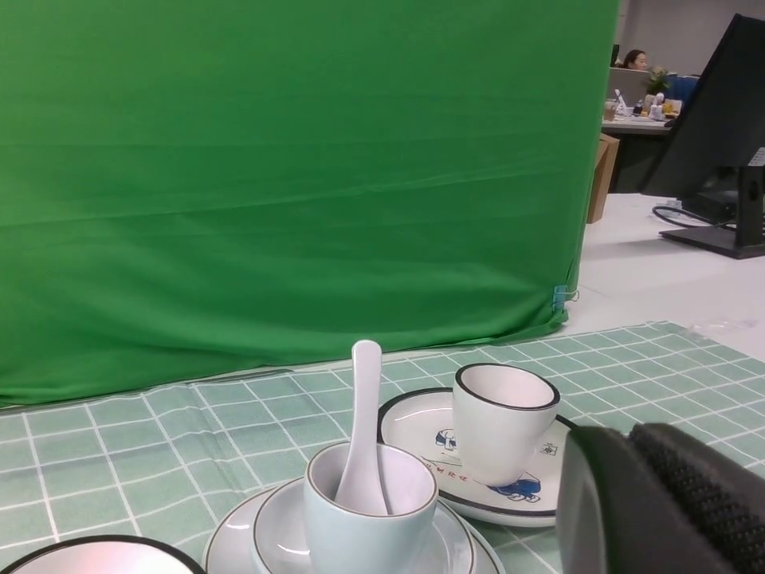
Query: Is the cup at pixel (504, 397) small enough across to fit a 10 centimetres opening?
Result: Yep
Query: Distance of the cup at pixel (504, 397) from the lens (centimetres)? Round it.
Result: Its depth is about 56 centimetres.
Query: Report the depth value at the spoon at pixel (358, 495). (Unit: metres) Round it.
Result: 0.42 metres or so.
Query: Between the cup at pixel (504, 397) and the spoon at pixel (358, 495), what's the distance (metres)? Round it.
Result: Estimated: 0.19 metres.
